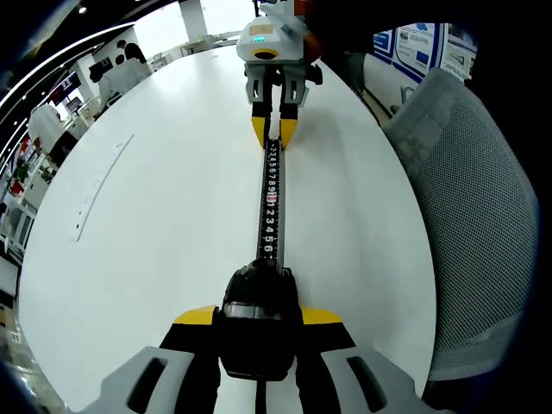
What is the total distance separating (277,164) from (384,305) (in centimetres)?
21.5

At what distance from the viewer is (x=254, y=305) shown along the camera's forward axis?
85 millimetres

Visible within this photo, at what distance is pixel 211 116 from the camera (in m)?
0.324

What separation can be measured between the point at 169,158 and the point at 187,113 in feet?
0.540

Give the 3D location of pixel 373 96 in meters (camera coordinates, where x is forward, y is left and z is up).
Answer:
(1.693, -1.423, 1.628)

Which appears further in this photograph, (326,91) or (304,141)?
(326,91)

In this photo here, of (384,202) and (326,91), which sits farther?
(326,91)

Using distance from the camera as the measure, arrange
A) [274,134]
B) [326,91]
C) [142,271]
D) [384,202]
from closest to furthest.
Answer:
[142,271] < [384,202] < [274,134] < [326,91]

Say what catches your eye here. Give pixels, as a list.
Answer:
- grey mesh chair (467,216)

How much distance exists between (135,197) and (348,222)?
0.307 m

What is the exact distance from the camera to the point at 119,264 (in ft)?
0.611

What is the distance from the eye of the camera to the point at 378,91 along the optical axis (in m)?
1.580

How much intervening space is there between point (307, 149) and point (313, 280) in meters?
0.185

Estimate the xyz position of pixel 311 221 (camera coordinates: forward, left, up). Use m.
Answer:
(0.198, -0.050, -0.002)

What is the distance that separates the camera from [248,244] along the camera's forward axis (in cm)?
19.0

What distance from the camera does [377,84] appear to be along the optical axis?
5.020ft

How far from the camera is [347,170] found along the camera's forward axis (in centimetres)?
23.0

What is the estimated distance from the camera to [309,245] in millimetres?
185
